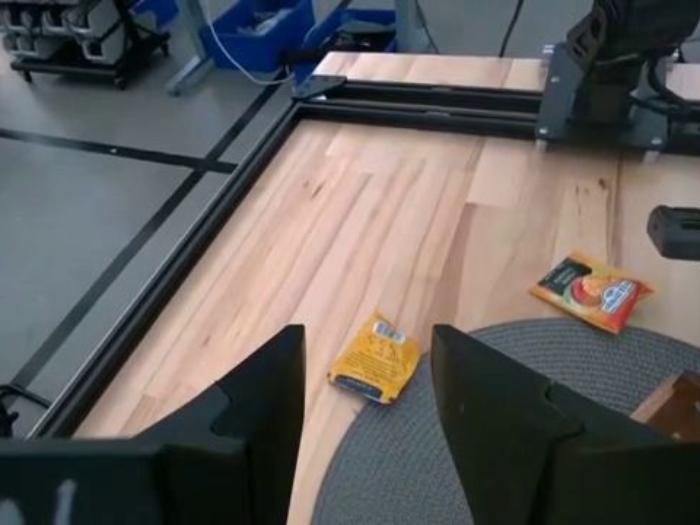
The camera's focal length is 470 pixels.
### Estimate the depth separation of the spot at pixel [218, 359] relative to the spot at pixel [481, 378]. Give it in inches.
approximately 13.3 inches

### Any idea how far the spot at pixel [86, 172] is from the spot at pixel [218, 359] (inches)?
approximately 85.5 inches

### how far the spot at pixel [465, 277] from the spot at pixel [212, 41]
Give it in inches.
approximately 105.4 inches

### How far is the spot at pixel [481, 378] away from the spot at pixel [131, 165] (inches)?
approximately 94.7 inches

### Report the depth value at the spot at pixel [212, 41]. Give it in inches.
approximately 103.4 inches

